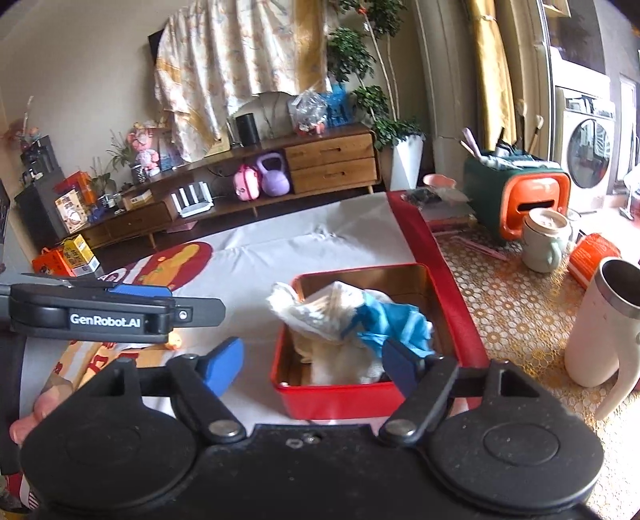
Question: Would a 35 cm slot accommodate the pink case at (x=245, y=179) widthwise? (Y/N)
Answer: Y

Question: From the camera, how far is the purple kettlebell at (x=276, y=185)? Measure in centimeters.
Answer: 166.3 cm

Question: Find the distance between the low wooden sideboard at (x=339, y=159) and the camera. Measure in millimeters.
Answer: 1578 mm

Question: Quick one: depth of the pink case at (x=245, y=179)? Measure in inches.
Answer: 65.0 in

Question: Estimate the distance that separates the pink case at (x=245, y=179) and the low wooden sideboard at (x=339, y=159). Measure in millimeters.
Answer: 551 mm

